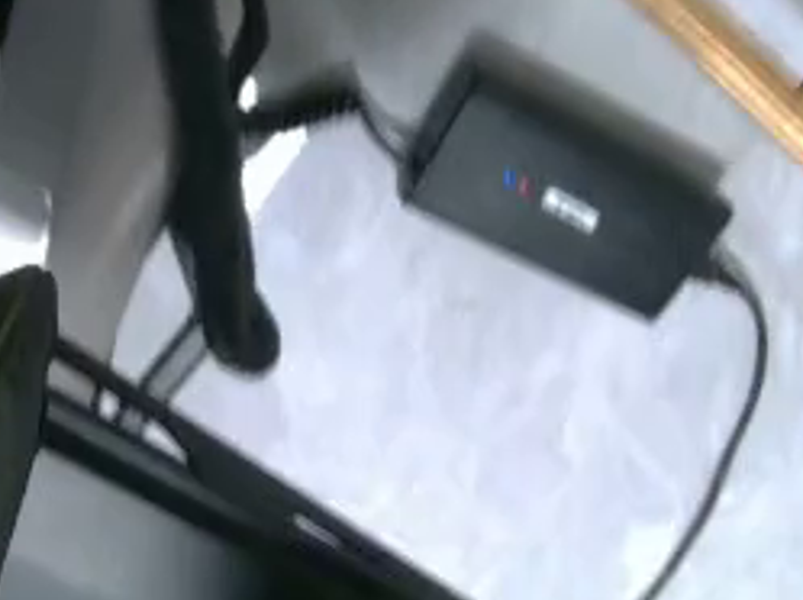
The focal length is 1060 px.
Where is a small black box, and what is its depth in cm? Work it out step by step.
Pixel: (575, 182)
Endpoints: (528, 262), (614, 107)
Size in the image = √((614 − 528)² + (262 − 107)²) = 177 px
Physical size ≈ 11.6 cm
Distance = focal length × physical size / size in the image = 1060 × 11.6 / 177 = 69.5 cm
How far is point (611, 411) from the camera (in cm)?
81.4
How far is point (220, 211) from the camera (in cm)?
46.6
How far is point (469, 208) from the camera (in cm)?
68.9
